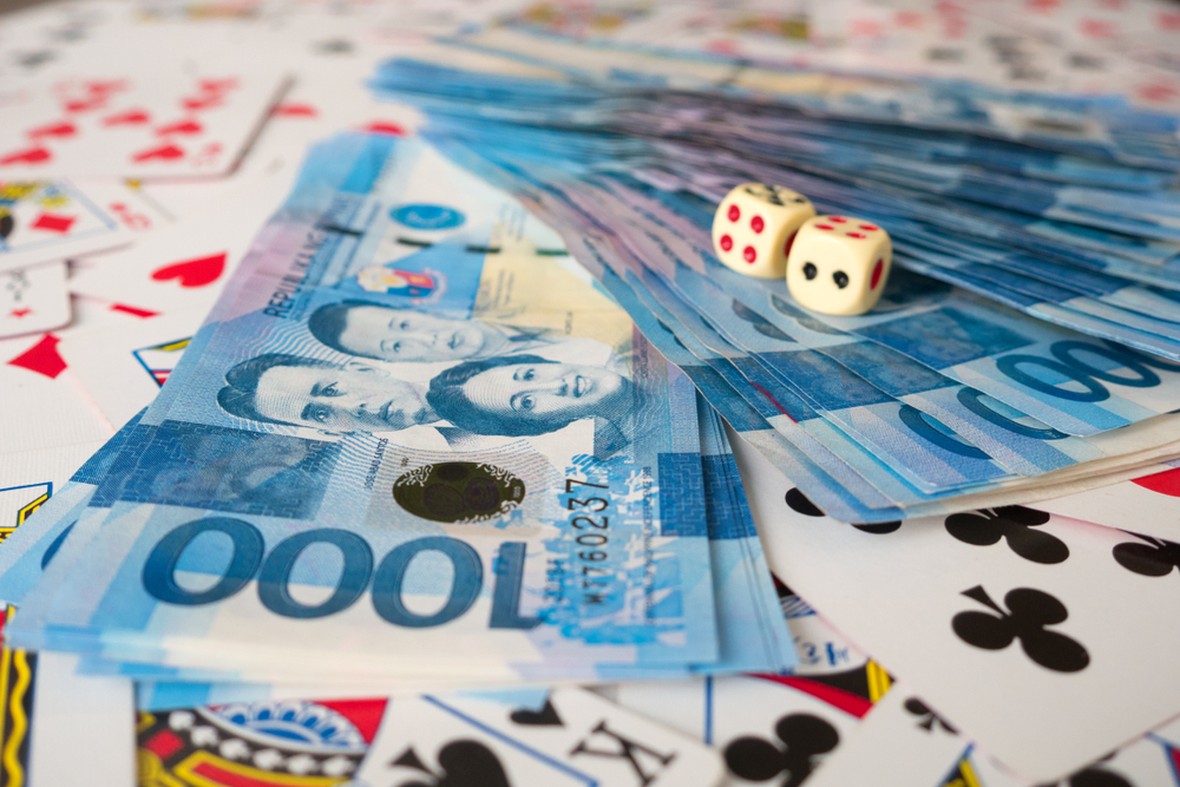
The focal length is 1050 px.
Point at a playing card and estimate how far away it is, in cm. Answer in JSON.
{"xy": [185, 254], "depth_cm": 17.3}
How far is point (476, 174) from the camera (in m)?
0.202
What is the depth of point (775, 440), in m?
0.131
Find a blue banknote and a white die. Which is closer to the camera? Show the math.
Blue banknote: pixel (399, 460), depth: about 12.7 cm
White die: pixel (759, 228), depth: about 15.9 cm
Depths: 12.7 < 15.9
Closer: blue banknote
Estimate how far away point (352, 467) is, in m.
0.125
